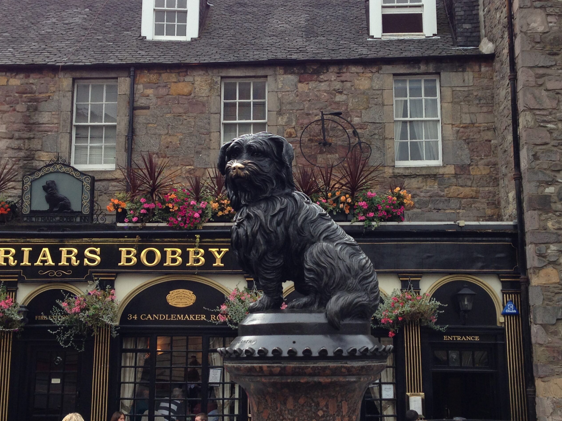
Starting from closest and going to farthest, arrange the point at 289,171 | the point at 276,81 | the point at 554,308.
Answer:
the point at 289,171 < the point at 554,308 < the point at 276,81

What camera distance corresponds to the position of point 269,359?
364 centimetres

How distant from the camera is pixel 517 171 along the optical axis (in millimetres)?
11033

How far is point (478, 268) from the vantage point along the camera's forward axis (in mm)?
11385

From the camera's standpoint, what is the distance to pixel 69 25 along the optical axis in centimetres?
1472

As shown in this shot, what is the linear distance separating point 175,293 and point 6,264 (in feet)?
9.80

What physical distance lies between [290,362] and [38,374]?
9.31 m

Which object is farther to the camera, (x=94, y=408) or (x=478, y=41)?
(x=478, y=41)

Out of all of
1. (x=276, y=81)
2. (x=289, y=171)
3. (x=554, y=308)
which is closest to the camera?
(x=289, y=171)

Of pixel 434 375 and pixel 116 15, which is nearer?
pixel 434 375

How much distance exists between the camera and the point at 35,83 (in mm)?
13184

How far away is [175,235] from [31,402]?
12.3 feet

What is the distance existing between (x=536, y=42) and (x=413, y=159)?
3005 mm

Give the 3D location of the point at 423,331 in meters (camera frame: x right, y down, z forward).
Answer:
(2.37, 2.02, 11.32)

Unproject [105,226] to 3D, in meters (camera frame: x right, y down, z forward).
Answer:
(-3.05, 0.28, 11.83)

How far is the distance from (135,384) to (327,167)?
196 inches

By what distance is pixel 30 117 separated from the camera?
13.1 meters

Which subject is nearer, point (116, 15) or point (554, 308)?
point (554, 308)

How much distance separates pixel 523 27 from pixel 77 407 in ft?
31.7

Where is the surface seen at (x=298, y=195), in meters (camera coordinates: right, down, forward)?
(0.11, -0.09, 4.26)

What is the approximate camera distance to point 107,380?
11.3 metres

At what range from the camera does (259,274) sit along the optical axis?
4.13m

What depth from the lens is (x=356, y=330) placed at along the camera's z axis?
12.7 feet
